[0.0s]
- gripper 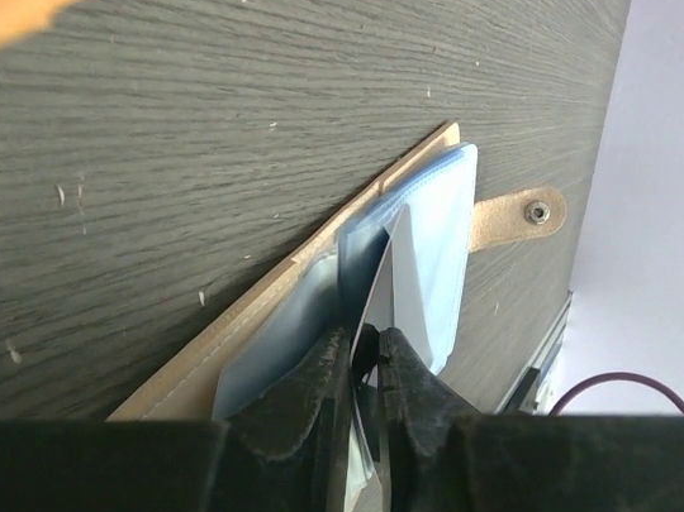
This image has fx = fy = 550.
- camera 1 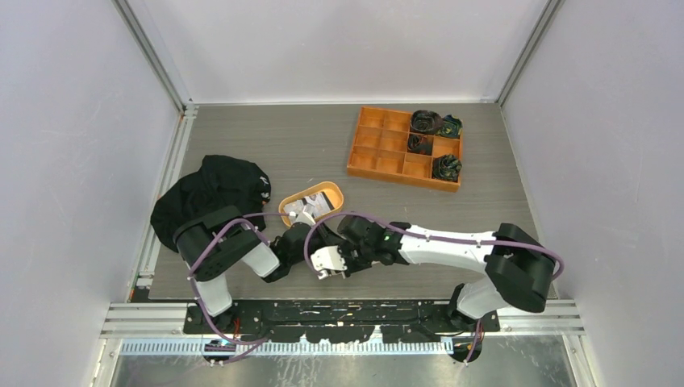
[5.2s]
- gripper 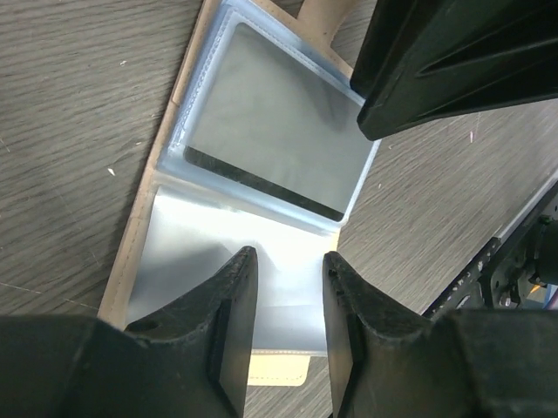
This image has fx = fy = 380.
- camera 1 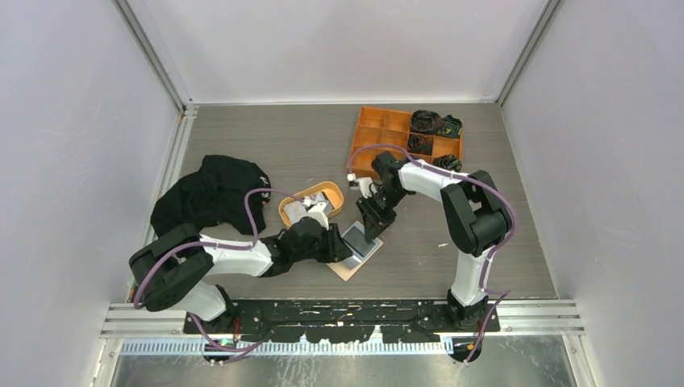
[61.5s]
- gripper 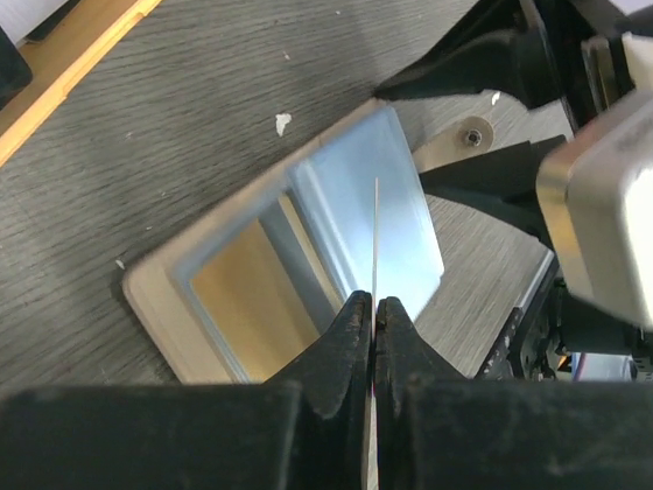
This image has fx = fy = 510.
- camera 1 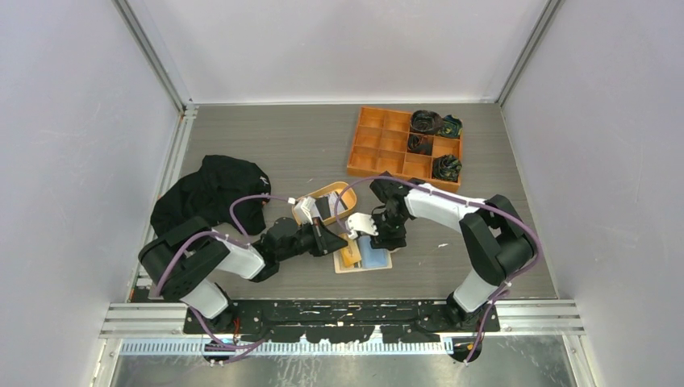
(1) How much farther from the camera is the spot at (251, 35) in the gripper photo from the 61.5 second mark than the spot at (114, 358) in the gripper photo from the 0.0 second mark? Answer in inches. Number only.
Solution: 3.8
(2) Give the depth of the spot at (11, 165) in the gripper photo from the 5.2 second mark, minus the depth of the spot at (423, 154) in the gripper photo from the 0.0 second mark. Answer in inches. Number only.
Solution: -2.3
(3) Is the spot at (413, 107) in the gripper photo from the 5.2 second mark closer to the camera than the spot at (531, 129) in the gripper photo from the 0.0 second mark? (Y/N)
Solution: Y
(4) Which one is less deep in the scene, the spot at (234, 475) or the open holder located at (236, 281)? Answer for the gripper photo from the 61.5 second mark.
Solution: spot at (234, 475)
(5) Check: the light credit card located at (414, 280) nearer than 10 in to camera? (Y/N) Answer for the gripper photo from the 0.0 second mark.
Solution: Y
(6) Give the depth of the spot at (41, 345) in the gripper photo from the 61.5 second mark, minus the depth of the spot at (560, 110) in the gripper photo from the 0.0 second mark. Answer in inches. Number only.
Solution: -8.9
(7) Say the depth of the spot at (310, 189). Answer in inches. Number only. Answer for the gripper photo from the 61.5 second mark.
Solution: 7.8
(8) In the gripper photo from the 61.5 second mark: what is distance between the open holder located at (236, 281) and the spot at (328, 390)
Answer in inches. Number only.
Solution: 4.0
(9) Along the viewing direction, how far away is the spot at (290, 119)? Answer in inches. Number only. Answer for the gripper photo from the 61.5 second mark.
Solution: 7.9
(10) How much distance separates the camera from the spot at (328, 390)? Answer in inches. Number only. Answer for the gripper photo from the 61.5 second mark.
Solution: 3.1
